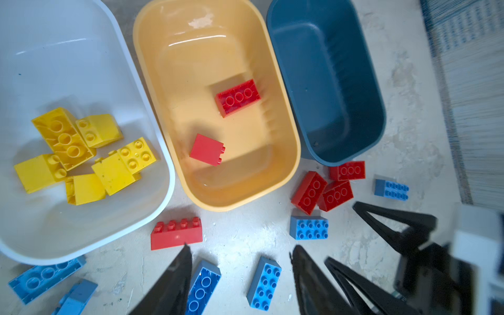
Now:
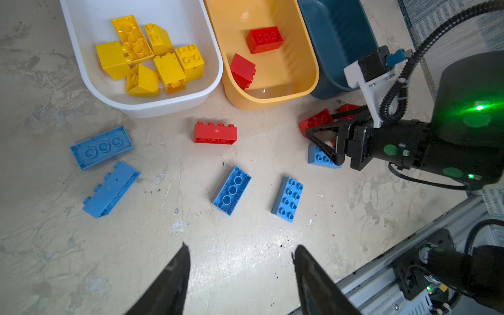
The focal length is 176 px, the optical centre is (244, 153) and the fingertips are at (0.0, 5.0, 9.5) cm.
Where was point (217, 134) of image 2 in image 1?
[178, 240]
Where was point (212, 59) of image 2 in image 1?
[162, 163]
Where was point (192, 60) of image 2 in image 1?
[140, 161]
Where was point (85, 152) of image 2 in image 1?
[27, 284]
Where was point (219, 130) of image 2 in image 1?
[180, 235]
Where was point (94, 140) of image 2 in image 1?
[35, 268]
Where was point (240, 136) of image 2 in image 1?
[210, 221]
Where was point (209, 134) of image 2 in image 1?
[169, 242]
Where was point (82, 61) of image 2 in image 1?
out of view
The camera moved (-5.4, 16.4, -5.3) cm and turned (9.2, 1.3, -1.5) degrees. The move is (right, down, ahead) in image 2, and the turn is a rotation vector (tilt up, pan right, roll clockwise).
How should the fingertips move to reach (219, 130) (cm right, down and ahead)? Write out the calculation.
In image 1: (180, 235)
Lens distortion: small
Corrected for the turn = (180, 235) rotated by (-9.2, -1.3, 1.5) degrees = (166, 271)
Parallax in y = 271 - 130 = 141 px
Pixels from centre = 271 - 153 = 118 px
Depth = (focal length · move down - pixels from centre · move ahead) / parallax = (176 · 16.4 - 118 · (-5.3)) / 141 = (2886.4 - (-625.4)) / 141 = 3511.8 / 141 = 24.9 cm
Right of the camera ≈ -3.6 cm
Down from the camera ≈ -3.0 cm
From the fingertips = (right, down, depth) - fingertips = (-3.6, -3.0, 24.9) - (0.0, 5.0, 9.5) = (-3.6, -8.0, 15.4) cm
Is that point where the fingertips would close? no
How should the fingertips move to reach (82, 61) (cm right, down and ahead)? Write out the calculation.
In image 1: out of view, so can't triangulate
Depth ≈ 19.2 cm
Right of the camera ≈ -17.7 cm
Down from the camera ≈ -9.4 cm
From the fingertips = (right, down, depth) - fingertips = (-17.7, -9.4, 19.2) - (0.0, 5.0, 9.5) = (-17.7, -14.4, 9.7) cm
Is that point where the fingertips would close? no
